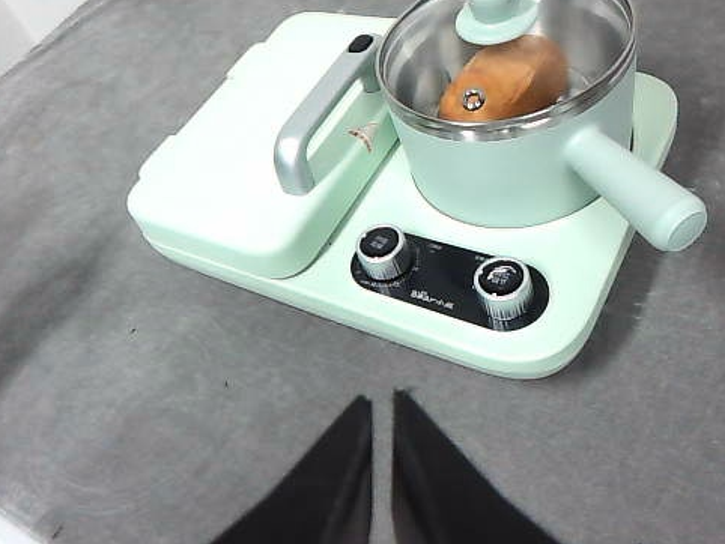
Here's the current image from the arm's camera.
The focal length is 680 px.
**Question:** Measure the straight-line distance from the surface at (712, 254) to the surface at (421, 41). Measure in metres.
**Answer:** 0.237 m

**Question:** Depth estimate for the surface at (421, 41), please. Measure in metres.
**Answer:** 0.437 m

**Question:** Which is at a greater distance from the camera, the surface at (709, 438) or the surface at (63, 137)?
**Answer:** the surface at (63, 137)

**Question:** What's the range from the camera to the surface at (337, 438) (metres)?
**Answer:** 0.104 m

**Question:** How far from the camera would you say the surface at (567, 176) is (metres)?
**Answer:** 0.398 m

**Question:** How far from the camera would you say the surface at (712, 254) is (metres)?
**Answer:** 0.445 m

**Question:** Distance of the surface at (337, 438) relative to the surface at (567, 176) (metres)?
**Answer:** 0.330 m

